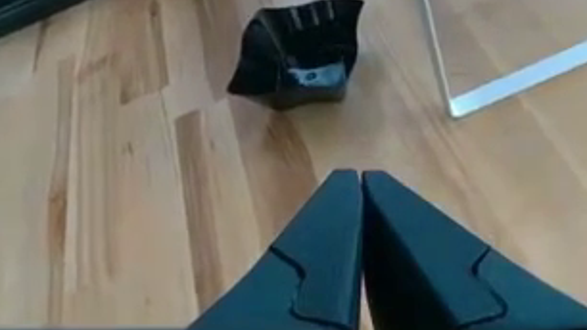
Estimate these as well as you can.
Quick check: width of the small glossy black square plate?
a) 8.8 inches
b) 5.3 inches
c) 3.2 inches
c)
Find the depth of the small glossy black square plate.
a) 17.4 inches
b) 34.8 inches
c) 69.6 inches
a)
